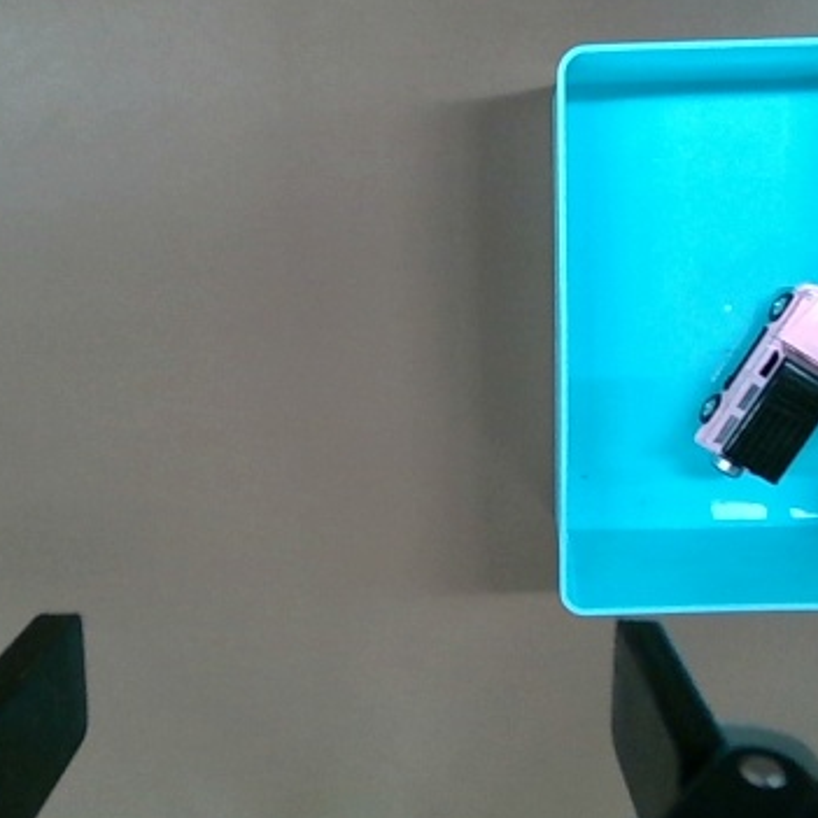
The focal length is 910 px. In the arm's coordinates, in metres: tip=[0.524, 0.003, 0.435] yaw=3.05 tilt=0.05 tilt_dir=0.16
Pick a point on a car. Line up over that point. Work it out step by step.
Car: at (781, 388)
Where the gripper would land: (426, 322)
Error right in the picture ~ 0.203 m
Error up in the picture ~ -0.030 m
Picture right, in the arm's axes = (cos(yaw), sin(yaw)) = (cos(3.05), sin(3.05)) = (-0.996, 0.091)
Picture up, in the arm's axes = (-sin(yaw), cos(yaw)) = (-0.091, -0.996)
Move = error right * picture right + error up * picture up = 0.203 * (-0.996, 0.091) + (-0.030) * (-0.091, -0.996) = (-0.199, 0.048) m
New position = tip + move = (0.524, 0.003) + (-0.199, 0.048) = (0.325, 0.051) m
Length of the move = sqrt((-0.199)**2 + 0.048**2) = 0.205 m
Lined up before the move (within 0.02 m)? 0.205 >= 0.02, so no
